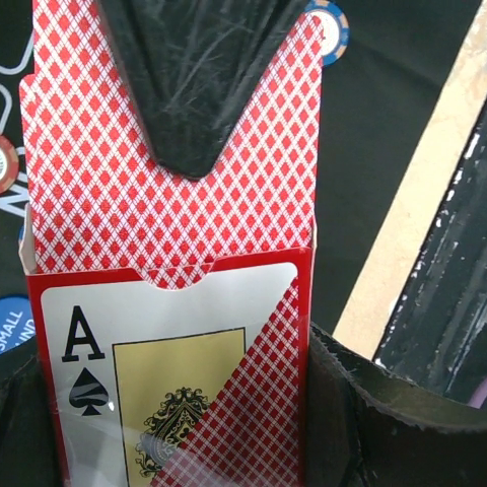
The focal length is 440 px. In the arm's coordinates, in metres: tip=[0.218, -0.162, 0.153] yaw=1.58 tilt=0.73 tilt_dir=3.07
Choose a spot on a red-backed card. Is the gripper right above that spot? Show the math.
Red-backed card: pixel (168, 279)
Spot straight below the gripper: (189, 318)
Gap right in the image ~ -0.006 m
Gap up in the image ~ 0.023 m
Image right, in the arm's axes = (cos(yaw), sin(yaw)) = (cos(1.58), sin(1.58)) = (-0.009, 1.000)
Image up, in the arm's axes = (-sin(yaw), cos(yaw)) = (-1.000, -0.009)
Move = gap right * image right + gap up * image up = -0.006 * (-0.009, 1.000) + 0.023 * (-1.000, -0.009) = (-0.023, -0.006) m
New position = tip + move = (0.218, -0.162) + (-0.023, -0.006) = (0.195, -0.168) m
Distance to move = sqrt((-0.023)**2 + (-0.006)**2) = 0.024 m
Lined up (within 0.02 m)? 0.024 >= 0.02, so no
